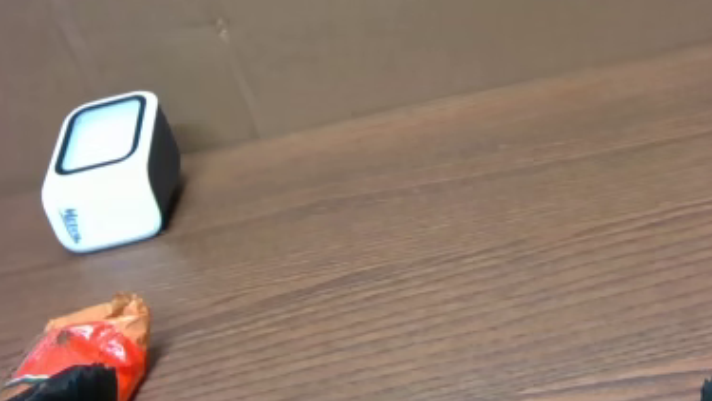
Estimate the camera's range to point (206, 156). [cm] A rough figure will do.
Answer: 65
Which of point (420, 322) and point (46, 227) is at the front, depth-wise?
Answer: point (420, 322)
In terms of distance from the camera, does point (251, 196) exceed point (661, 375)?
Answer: Yep
